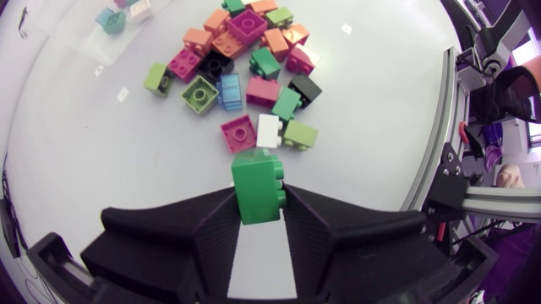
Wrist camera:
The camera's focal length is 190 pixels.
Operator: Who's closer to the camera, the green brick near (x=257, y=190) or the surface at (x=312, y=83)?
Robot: The green brick near (x=257, y=190).
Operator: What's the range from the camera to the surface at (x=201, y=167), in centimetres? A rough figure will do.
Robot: About 21 centimetres.
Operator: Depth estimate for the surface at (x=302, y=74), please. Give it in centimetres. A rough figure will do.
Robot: About 19 centimetres.
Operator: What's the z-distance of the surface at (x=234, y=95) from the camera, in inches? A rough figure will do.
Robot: About 7 inches.
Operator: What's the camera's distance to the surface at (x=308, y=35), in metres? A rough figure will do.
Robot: About 0.20 metres.
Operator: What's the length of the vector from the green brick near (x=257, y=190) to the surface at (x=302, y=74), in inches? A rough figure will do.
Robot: About 6 inches.
